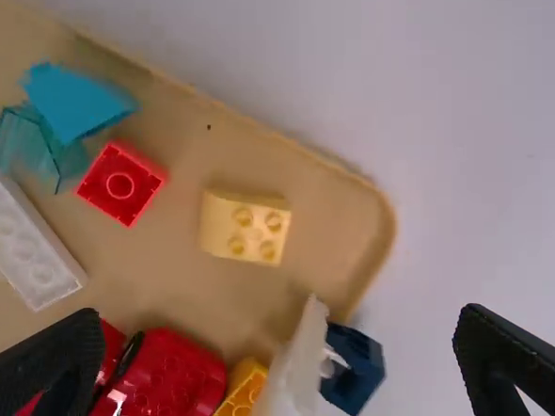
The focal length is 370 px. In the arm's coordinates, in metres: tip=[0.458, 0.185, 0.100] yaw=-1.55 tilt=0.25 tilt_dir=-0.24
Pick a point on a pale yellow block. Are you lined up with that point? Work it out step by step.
Pale yellow block: at (245, 229)
Spot straight below the gripper: (267, 217)
Offset right in the picture: about -0.012 m
Offset up in the picture: about -0.007 m
Picture right, in the arm's axes = (cos(yaw), sin(yaw)) = (cos(-1.55), sin(-1.55)) = (0.021, -1.000)
Picture up, in the arm's axes = (-sin(yaw), cos(yaw)) = (1.000, 0.021)
Move = offset right * picture right + offset up * picture up = -0.012 * (0.021, -1.000) + (-0.007) * (1.000, 0.021) = (-0.007, 0.012) m
Target = tip + move = (0.458, 0.185) + (-0.007, 0.012) = (0.451, 0.197) m
Length of the move = sqrt((-0.007)^2 + 0.012^2) = 0.014 m
Lined up (within 0.02 m)? 0.014 < 0.02, so yes
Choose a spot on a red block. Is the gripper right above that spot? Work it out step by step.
Red block: at (122, 184)
Spot straight below the gripper: (267, 217)
Offset right in the picture: about -0.073 m
Offset up in the picture: about 0.021 m
Picture right, in the arm's axes = (cos(yaw), sin(yaw)) = (cos(-1.55), sin(-1.55)) = (0.021, -1.000)
Picture up, in the arm's axes = (-sin(yaw), cos(yaw)) = (1.000, 0.021)
Move = offset right * picture right + offset up * picture up = -0.073 * (0.021, -1.000) + 0.021 * (1.000, 0.021) = (0.019, 0.073) m
Target = tip + move = (0.458, 0.185) + (0.019, 0.073) = (0.477, 0.258) m
Length of the move = sqrt(0.019^2 + 0.073^2) = 0.075 m
Lined up (within 0.02 m)? 0.075 >= 0.02, so no
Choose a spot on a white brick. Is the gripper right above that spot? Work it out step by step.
White brick: at (22, 237)
Spot straight below the gripper: (267, 217)
Offset right in the picture: about -0.132 m
Offset up in the picture: about -0.010 m
Picture right, in the arm's axes = (cos(yaw), sin(yaw)) = (cos(-1.55), sin(-1.55)) = (0.021, -1.000)
Picture up, in the arm's axes = (-sin(yaw), cos(yaw)) = (1.000, 0.021)
Move = offset right * picture right + offset up * picture up = -0.132 * (0.021, -1.000) + (-0.010) * (1.000, 0.021) = (-0.013, 0.132) m
Target = tip + move = (0.458, 0.185) + (-0.013, 0.132) = (0.445, 0.317) m
Length of the move = sqrt((-0.013)^2 + 0.132^2) = 0.133 m
Lined up (within 0.02 m)? 0.133 >= 0.02, so no
